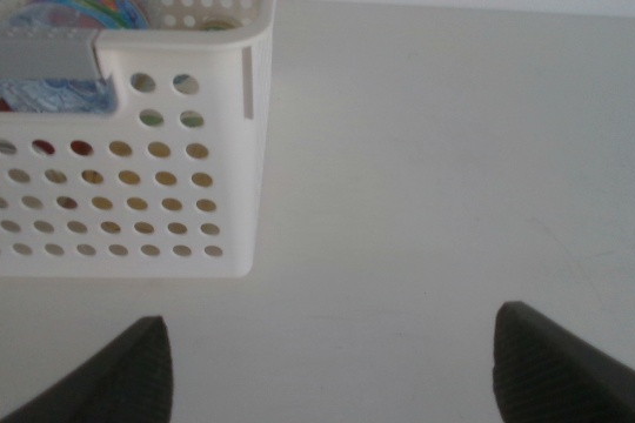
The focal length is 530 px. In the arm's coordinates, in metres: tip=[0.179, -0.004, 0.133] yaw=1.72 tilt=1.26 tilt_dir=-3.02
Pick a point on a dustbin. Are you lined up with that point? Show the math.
Dustbin: pixel (98, 187)
Going straight down, the gripper lands: below the image
Error right in the image ≈ -0.093 m
Error up in the image ≈ 0.108 m
Image right, in the arm's axes = (cos(yaw), sin(yaw)) = (cos(1.72), sin(1.72)) = (-0.149, 0.989)
Image up, in the arm's axes = (-sin(yaw), cos(yaw)) = (-0.989, -0.149)
Move = error right × image right + error up × image up = -0.093 × (-0.149, 0.989) + 0.108 × (-0.989, -0.149) = (-0.093, -0.108) m
Goal = tip + move = (0.179, -0.004) + (-0.093, -0.108) = (0.086, -0.112) m
Length of the move = √((-0.093)² + (-0.108)²) = 0.143 m
Lined up (within 0.02 m)? 0.143 ≥ 0.02, so no
